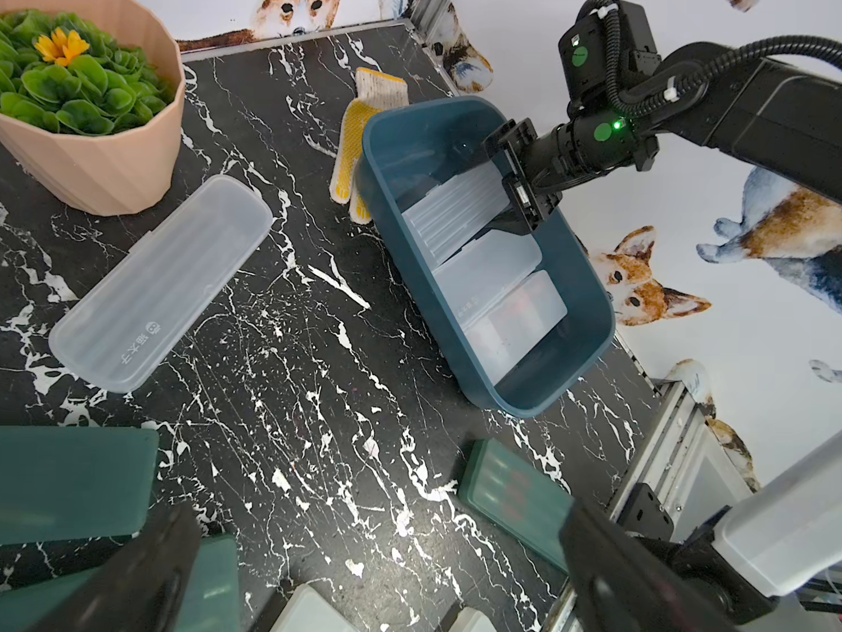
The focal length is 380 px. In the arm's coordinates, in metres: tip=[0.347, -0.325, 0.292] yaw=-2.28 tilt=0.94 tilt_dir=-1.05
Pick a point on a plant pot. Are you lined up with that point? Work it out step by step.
Plant pot: at (110, 173)
Where the gripper would land if it went straight down: (252, 489)
Offset right in the picture ≈ -0.136 m
Offset up in the picture ≈ 0.205 m
Picture right, in the arm's axes = (cos(yaw), sin(yaw)) = (cos(-2.28), sin(-2.28)) = (-0.651, -0.759)
Picture up, in the arm's axes = (-sin(yaw), cos(yaw)) = (0.759, -0.651)
Move = offset right × picture right + offset up × picture up = -0.136 × (-0.651, -0.759) + 0.205 × (0.759, -0.651) = (0.244, -0.030) m
Target = tip + move = (0.347, -0.325) + (0.244, -0.030) = (0.591, -0.355) m
Length of the move = √(0.244² + (-0.030)²) = 0.246 m
Lined up (within 0.02 m)? 0.246 ≥ 0.02, so no
